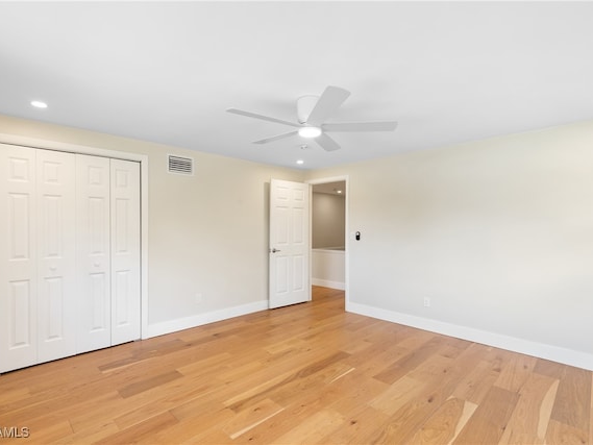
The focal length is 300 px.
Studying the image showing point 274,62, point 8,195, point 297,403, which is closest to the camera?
point 274,62

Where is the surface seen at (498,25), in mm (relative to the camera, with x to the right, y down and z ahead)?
(1021, -995, 1537)

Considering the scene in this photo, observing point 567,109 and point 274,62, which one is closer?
point 274,62

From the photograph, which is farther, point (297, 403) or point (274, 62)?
point (297, 403)

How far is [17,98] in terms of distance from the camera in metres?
2.36

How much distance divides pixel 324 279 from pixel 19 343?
5.20m

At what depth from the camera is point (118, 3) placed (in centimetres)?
136

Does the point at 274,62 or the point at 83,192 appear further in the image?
the point at 83,192

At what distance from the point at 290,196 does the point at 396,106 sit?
2.80m

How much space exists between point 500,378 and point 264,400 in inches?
83.0

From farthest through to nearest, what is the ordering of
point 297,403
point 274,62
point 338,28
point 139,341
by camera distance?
1. point 139,341
2. point 297,403
3. point 274,62
4. point 338,28

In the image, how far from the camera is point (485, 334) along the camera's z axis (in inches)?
139

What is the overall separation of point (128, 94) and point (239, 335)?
286cm

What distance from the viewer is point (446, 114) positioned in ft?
8.99

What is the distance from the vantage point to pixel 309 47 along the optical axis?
5.56 ft

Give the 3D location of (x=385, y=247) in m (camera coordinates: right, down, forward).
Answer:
(1.30, 0.37, 4.44)

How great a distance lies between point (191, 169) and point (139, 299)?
1767mm

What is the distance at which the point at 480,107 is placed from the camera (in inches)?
102

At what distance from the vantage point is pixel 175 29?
1.55 meters

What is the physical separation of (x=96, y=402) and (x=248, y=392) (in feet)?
3.81

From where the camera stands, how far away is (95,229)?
3252 millimetres

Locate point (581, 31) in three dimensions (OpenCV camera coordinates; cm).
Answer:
(148, -100, 160)

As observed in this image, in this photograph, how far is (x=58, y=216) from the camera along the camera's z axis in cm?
302
